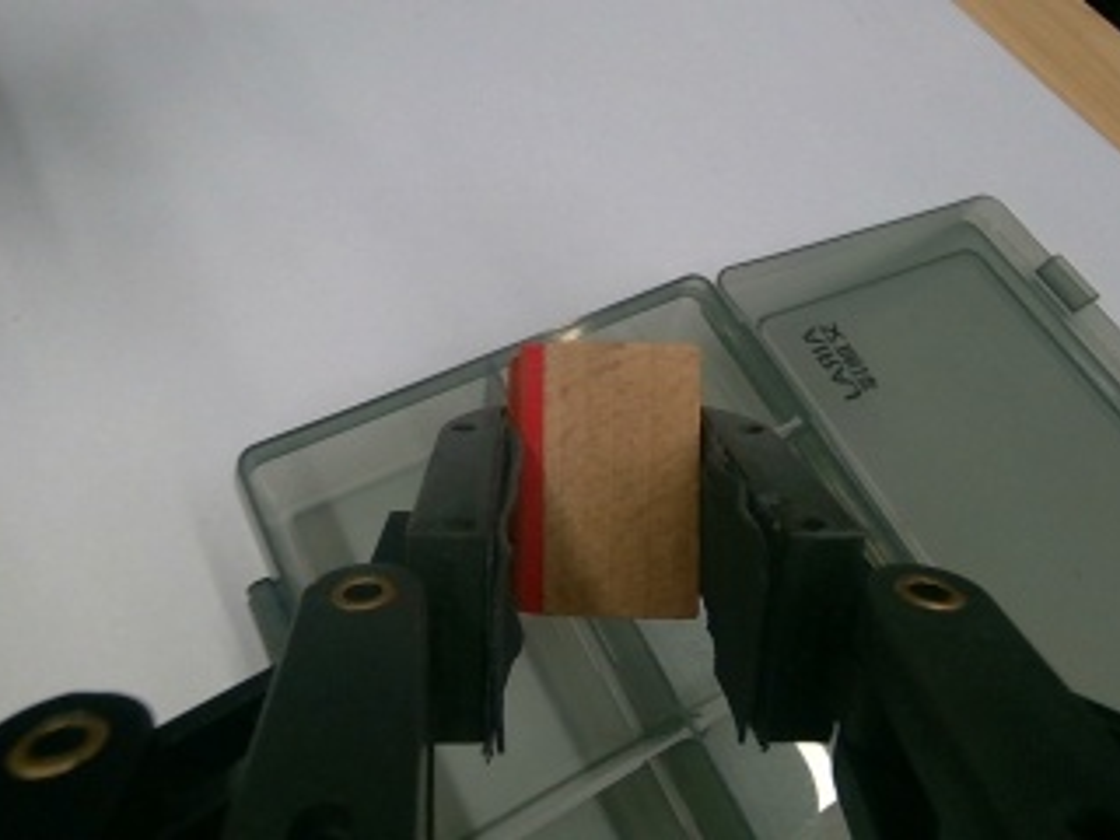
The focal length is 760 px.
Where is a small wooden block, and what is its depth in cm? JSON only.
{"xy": [607, 477], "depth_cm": 8.9}
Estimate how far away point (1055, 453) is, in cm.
23.6
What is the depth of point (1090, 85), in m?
0.35
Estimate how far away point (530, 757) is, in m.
0.19
